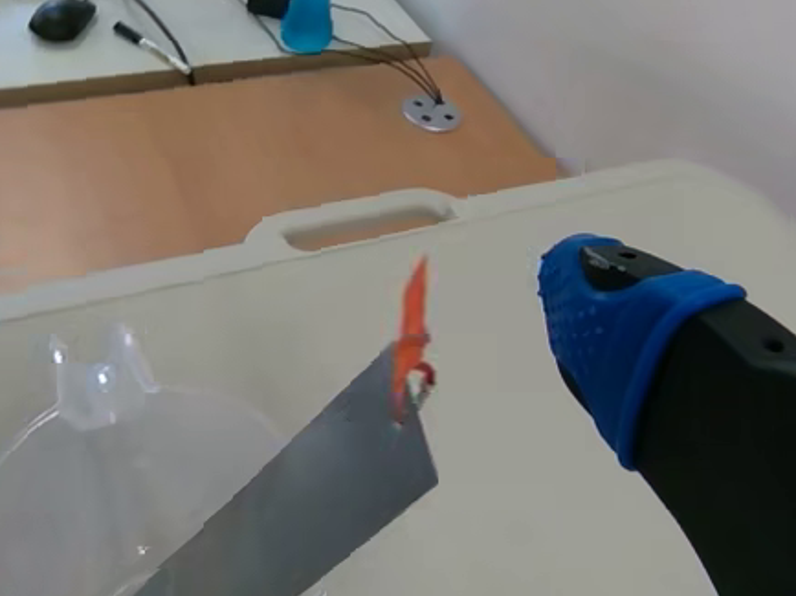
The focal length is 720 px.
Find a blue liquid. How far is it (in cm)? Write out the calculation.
Pixel: (307, 26)
Edges: (285, 15), (331, 15)
Size in the image = 331 - 285 = 46 px
True size: about 5.8 cm
Distance = focal length * true size / size in the image = 720 * 5.8 / 46 = 90.8 cm
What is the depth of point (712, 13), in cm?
62.6
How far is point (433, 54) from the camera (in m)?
1.026
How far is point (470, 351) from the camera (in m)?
0.350
